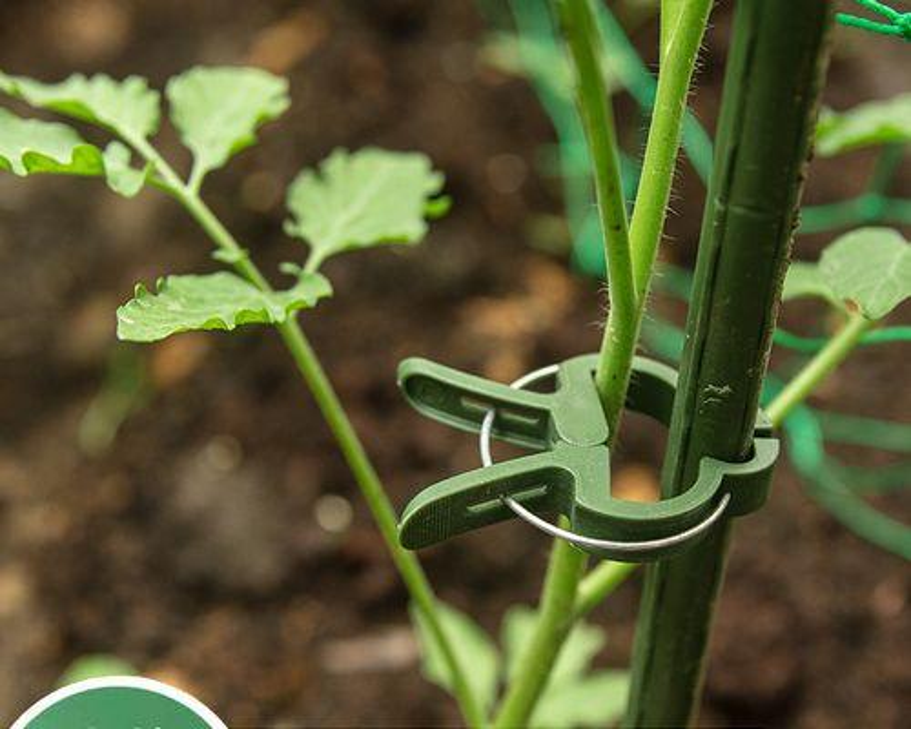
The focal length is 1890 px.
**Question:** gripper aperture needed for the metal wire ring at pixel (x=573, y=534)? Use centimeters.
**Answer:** 3.1 centimeters

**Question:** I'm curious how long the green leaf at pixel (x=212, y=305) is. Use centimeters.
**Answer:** 3.2 centimeters

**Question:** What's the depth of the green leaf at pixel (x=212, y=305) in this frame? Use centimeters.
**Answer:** 28.5 centimeters

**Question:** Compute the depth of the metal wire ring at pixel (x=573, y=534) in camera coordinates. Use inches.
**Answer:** 10.2 inches

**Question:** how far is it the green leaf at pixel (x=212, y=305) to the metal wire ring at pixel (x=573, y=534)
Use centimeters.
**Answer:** 6.7 centimeters

